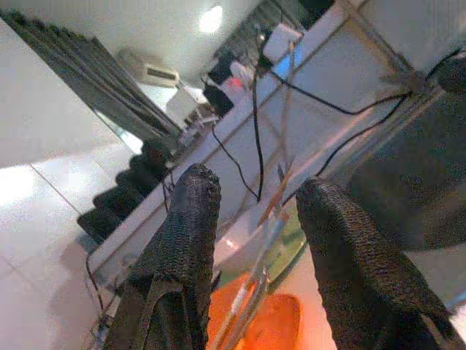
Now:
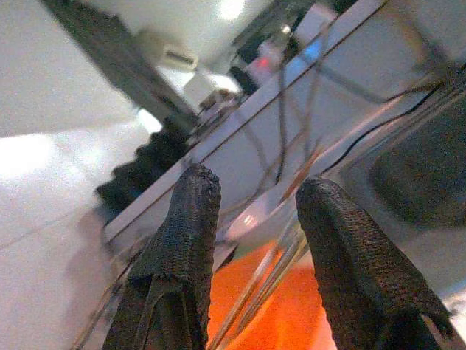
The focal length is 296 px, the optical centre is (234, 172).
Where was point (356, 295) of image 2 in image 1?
on the gripper
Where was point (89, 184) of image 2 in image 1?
[70, 215]
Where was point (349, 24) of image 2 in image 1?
[315, 41]
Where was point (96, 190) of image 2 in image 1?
[78, 221]
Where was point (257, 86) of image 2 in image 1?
[232, 105]
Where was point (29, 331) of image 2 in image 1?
out of view
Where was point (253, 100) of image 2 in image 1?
[230, 118]
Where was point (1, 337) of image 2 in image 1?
out of view
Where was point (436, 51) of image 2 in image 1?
[400, 62]
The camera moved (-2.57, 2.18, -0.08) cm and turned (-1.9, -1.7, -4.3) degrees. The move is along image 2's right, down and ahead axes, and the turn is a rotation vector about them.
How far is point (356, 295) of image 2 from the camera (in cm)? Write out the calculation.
In image 1: it moves with the camera, so can't triangulate
Depth ≈ 6.3 cm
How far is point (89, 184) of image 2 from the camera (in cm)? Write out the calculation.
In image 1: (70, 215)
Lens distortion: small
Corrected for the turn = (70, 215) rotated by (1.9, 1.7, 4.3) degrees = (80, 193)
Disparity in x = 80 − 89 = -9 px, too small to triangulate
Depth ≈ 92.4 cm
